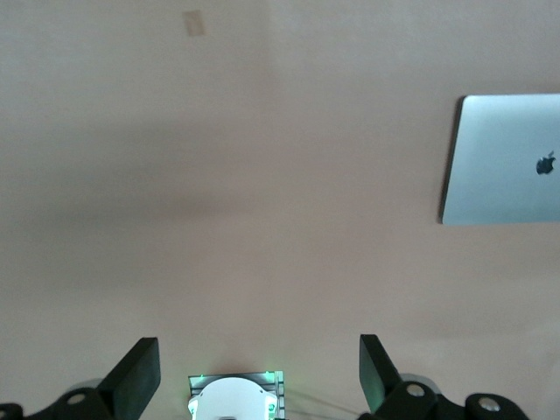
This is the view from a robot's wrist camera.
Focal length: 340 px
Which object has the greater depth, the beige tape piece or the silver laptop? silver laptop
